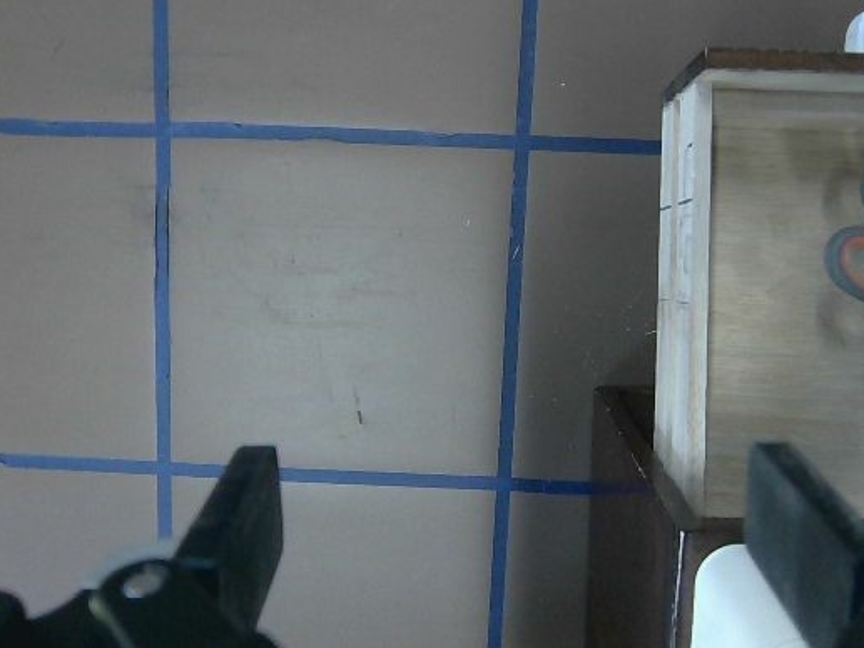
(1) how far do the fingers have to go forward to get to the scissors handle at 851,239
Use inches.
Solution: approximately 10.2 inches
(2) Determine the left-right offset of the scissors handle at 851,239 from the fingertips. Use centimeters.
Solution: right by 18.9 centimeters
